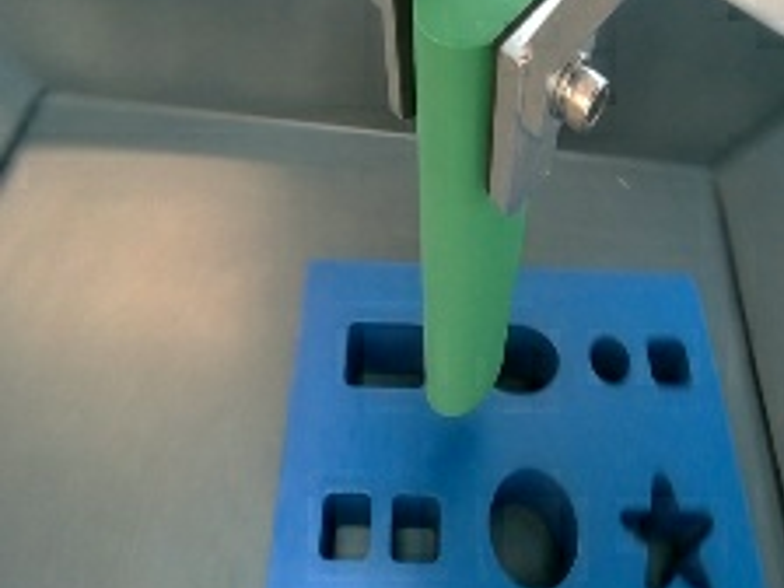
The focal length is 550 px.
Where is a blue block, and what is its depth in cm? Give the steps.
Pixel: (397, 516)
Endpoints: (281, 477), (736, 477)
Apparent size = 736 − 281 = 455 px
Actual size ≈ 22.8 cm
Depth = focal length × actual size / apparent size = 550 × 22.8 / 455 = 27.6 cm
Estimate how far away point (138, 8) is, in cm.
39.2
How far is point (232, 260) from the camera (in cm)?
37.4
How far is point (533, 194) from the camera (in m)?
0.413
